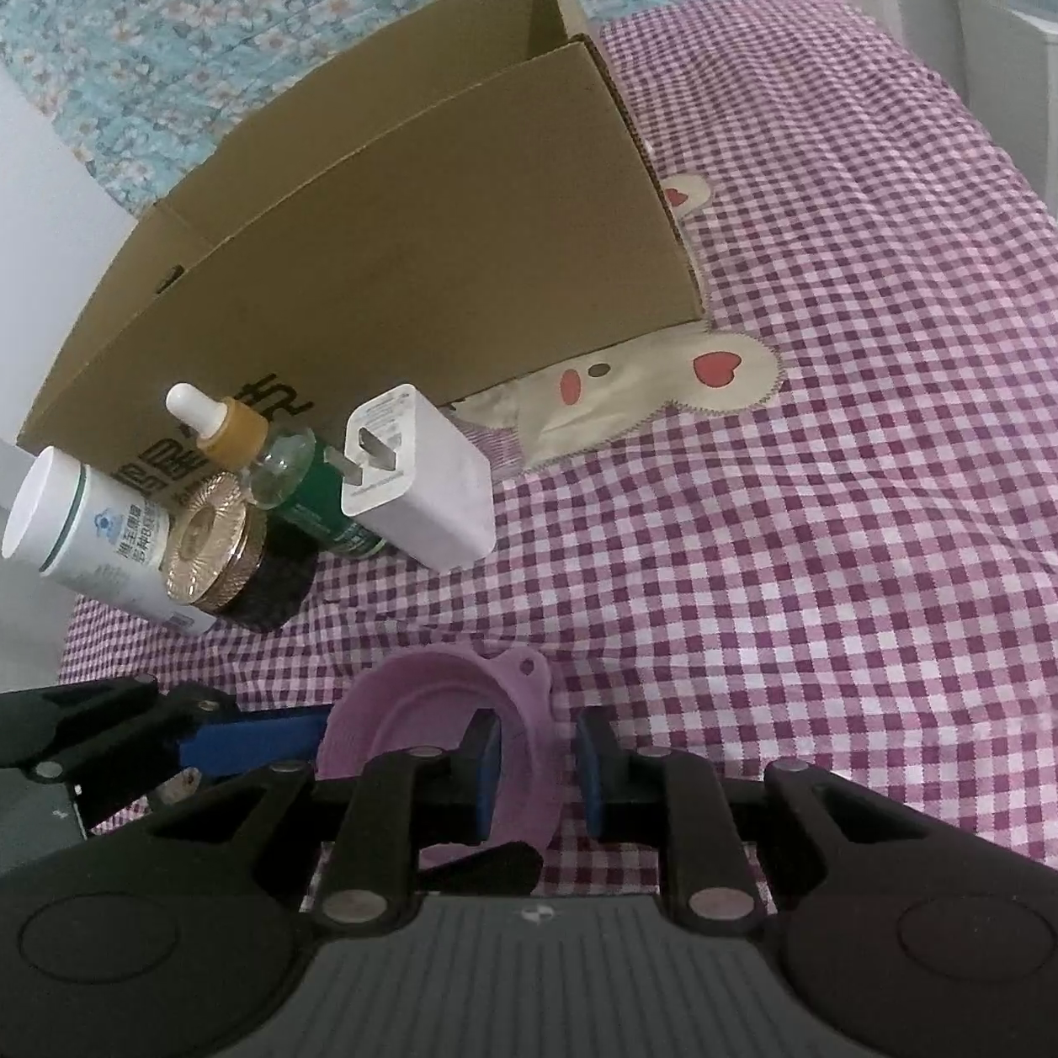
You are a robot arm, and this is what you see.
(1) To centre the purple-and-white checked cloth at (933, 575) in a zoomed-in view, which direction should the view window pan, left or right?
Solution: right
(2) Is a small rightward camera yaw a good way to centre the purple-and-white checked cloth at (933, 575)?
Solution: yes
